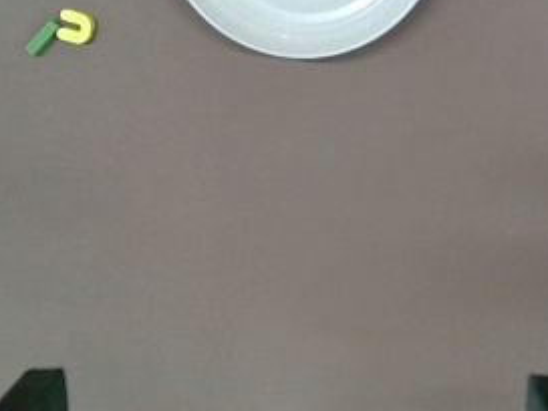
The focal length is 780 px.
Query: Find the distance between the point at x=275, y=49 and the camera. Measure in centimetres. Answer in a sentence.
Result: In this image, the depth of the point at x=275, y=49 is roughly 55.1cm.
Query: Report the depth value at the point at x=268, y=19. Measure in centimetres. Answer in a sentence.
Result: The point at x=268, y=19 is at a depth of 55.7cm.
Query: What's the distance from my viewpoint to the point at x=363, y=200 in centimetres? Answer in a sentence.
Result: The point at x=363, y=200 sits 59.9cm from the camera.
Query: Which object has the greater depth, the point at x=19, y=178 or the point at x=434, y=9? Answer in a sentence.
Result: In this photo, of the point at x=19, y=178 and the point at x=434, y=9, the more distant one is the point at x=19, y=178.
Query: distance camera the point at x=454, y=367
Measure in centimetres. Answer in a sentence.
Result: The photo places the point at x=454, y=367 at a depth of 63.4cm.
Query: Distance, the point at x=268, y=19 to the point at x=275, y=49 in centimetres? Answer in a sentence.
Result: As the crow flies, the point at x=268, y=19 to the point at x=275, y=49 is 2.5cm.
